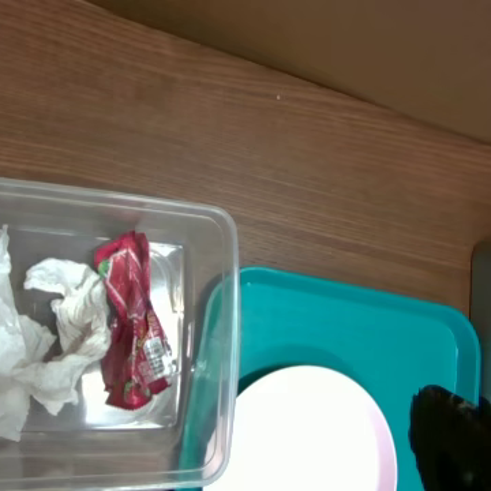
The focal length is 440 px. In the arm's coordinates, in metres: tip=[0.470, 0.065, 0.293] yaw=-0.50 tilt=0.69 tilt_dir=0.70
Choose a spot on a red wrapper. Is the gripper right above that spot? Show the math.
Red wrapper: pixel (138, 360)
Where the gripper would land: (105, 346)
Error right in the picture ≈ 0.025 m
Error up in the picture ≈ -0.011 m
Picture right, in the arm's axes = (cos(yaw), sin(yaw)) = (cos(-0.50), sin(-0.50)) = (0.878, -0.479)
Picture up, in the arm's axes = (-sin(yaw), cos(yaw)) = (0.479, 0.878)
Move = error right × picture right + error up × picture up = 0.025 × (0.878, -0.479) + (-0.011) × (0.479, 0.878) = (0.017, -0.022) m
Target = tip + move = (0.470, 0.065) + (0.017, -0.022) = (0.487, 0.043) m
Distance to move = √(0.017² + (-0.022)²) = 0.028 m
Lined up (within 0.02 m)? 0.028 ≥ 0.02, so no
